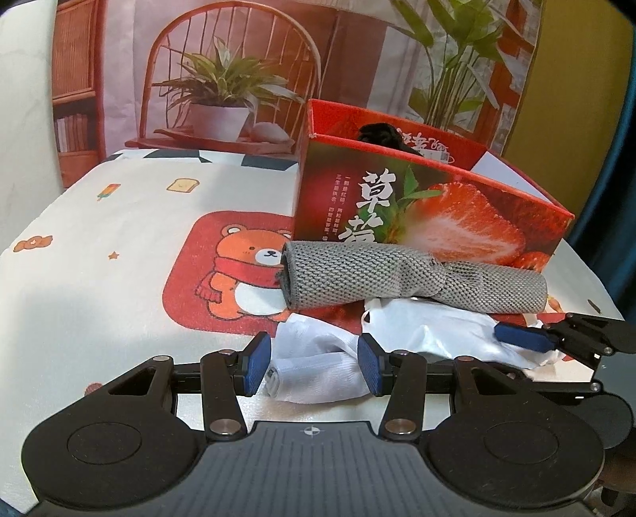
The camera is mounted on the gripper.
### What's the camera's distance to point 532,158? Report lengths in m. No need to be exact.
0.60 meters.

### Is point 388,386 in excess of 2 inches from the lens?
Yes.

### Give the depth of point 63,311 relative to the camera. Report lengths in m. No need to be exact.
0.19 meters.

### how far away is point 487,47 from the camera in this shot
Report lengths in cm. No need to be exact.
46 centimeters.

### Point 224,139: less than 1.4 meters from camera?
Yes.

